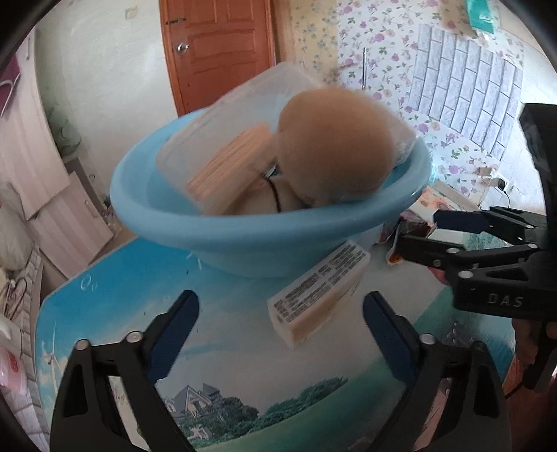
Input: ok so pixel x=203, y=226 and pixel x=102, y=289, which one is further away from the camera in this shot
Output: Pixel x=102, y=289.
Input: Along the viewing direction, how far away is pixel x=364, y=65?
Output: ~33.9 inches.
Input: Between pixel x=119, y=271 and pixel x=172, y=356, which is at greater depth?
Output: Pixel x=119, y=271.
